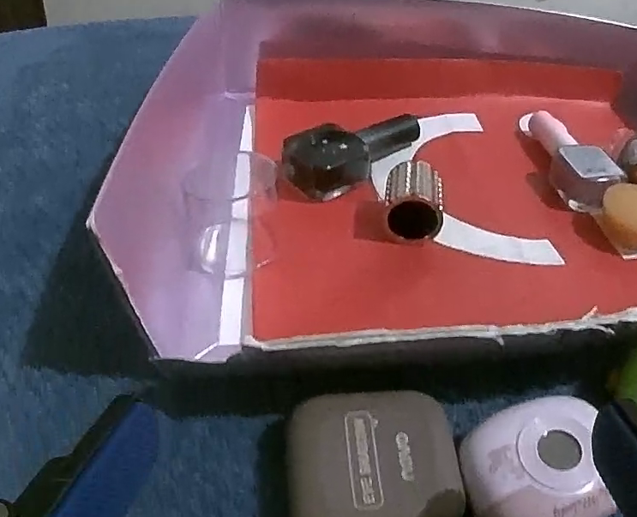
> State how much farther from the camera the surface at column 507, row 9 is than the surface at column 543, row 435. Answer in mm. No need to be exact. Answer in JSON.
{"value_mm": 163}
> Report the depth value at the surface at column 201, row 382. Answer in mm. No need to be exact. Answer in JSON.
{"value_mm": 176}
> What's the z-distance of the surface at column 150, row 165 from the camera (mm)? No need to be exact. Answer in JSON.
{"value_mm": 178}
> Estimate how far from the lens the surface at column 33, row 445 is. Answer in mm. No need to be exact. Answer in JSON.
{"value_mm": 154}
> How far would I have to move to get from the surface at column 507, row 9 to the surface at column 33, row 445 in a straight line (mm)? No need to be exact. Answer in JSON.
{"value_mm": 345}
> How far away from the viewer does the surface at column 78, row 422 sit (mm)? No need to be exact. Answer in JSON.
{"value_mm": 163}
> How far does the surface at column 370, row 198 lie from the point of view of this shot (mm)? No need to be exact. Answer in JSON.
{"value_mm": 254}
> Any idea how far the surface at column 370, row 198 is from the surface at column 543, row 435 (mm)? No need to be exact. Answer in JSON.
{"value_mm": 148}
